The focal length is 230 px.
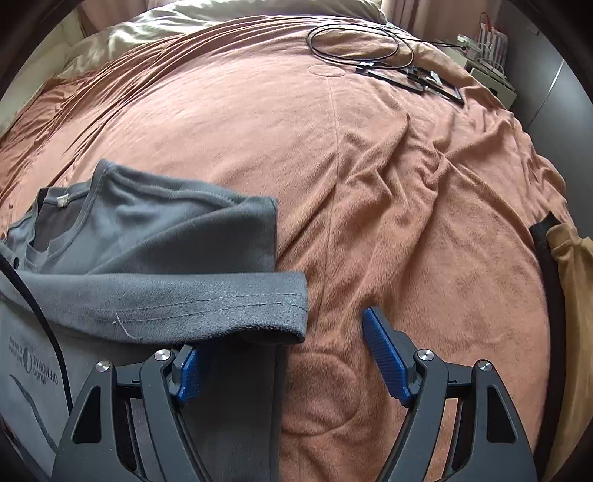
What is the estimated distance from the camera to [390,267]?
0.128 metres

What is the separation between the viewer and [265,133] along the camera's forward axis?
0.188 m

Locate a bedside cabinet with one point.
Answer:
[489, 74]

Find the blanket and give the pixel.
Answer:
(408, 223)

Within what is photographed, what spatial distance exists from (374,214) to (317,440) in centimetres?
14.4

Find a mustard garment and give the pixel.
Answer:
[571, 267]

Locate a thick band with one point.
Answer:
(178, 300)

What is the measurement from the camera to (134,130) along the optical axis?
0.213 metres

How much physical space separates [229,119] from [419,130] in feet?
0.636

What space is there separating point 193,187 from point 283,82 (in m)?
0.195

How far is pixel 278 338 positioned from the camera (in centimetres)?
9.7

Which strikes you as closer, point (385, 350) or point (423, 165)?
point (385, 350)

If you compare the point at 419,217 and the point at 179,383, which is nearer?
the point at 179,383

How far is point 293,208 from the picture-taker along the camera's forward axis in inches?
5.83

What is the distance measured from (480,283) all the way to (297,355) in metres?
0.139

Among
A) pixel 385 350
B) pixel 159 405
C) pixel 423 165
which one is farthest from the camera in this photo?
pixel 423 165

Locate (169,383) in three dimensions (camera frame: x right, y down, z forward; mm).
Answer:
(-44, 47, 62)

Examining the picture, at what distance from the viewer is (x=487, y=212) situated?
0.483 ft

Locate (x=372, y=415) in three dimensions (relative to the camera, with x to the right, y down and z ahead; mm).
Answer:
(43, 91, 96)

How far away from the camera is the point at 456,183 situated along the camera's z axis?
15.9cm

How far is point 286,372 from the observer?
0.353ft
